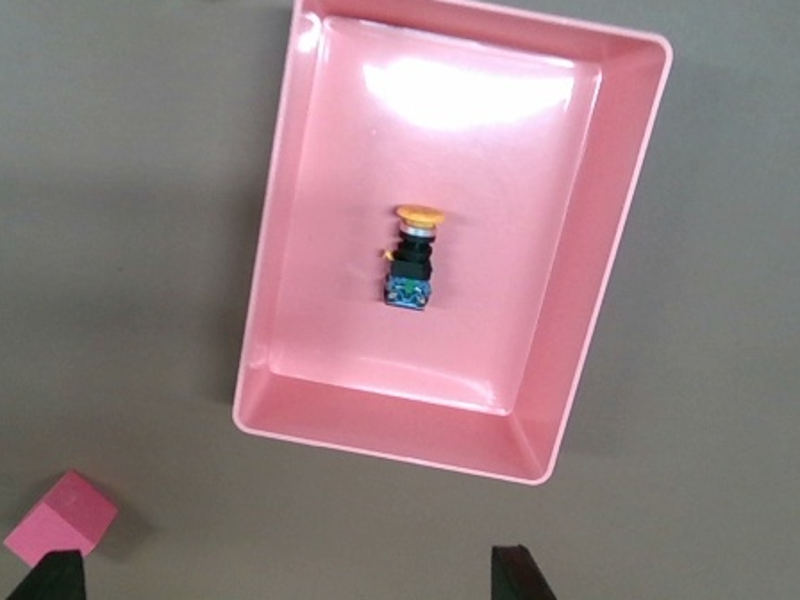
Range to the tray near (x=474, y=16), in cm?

45.5cm

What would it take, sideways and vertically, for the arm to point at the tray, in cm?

Right: 10.6cm, then up: 21.6cm

